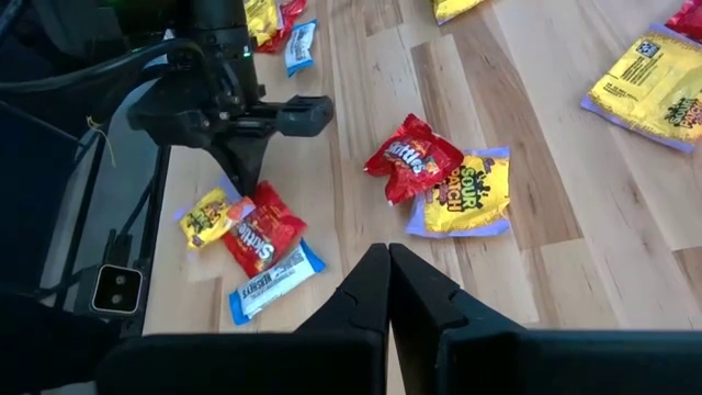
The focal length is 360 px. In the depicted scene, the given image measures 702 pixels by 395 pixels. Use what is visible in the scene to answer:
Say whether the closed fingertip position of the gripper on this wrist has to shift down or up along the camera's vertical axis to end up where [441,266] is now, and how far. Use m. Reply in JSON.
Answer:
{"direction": "down", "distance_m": 0.034}

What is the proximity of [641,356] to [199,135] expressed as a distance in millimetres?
271

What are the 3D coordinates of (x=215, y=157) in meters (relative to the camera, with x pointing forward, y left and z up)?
(0.328, 0.131, 0.037)

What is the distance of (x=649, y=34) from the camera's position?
0.27 m

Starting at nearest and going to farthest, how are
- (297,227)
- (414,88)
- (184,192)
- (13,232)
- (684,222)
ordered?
(684,222) → (297,227) → (414,88) → (184,192) → (13,232)

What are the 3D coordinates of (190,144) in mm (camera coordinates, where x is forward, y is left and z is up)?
(262, 124, 40)

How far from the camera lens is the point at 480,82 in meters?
0.33

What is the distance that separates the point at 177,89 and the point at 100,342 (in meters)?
0.28

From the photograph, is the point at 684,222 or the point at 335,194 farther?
the point at 335,194

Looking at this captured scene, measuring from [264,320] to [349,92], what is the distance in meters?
0.24

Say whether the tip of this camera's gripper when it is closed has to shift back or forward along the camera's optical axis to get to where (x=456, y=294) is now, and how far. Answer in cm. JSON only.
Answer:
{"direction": "back", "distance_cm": 3.7}

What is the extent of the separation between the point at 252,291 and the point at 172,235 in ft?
0.47

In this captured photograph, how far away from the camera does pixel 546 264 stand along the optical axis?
249 mm

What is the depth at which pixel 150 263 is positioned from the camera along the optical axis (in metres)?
0.38

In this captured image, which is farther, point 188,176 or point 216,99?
point 188,176

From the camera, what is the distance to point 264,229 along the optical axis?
0.34 metres

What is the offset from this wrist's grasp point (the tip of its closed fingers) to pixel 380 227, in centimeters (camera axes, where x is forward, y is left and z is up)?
(19.7, -0.9, -0.7)

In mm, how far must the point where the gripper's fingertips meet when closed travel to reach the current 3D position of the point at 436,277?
29

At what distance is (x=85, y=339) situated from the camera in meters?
0.35

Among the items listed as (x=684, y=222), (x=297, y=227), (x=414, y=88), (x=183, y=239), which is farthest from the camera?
(x=183, y=239)

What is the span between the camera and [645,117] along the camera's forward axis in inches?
10.11

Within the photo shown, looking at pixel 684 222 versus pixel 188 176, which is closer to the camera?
pixel 684 222

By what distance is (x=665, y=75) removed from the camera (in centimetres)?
26.3

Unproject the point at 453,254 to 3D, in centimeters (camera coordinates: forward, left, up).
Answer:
(27.5, -7.4, -4.3)

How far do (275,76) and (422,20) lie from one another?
182 mm

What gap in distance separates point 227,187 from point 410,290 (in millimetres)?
347

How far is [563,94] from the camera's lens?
0.29 metres
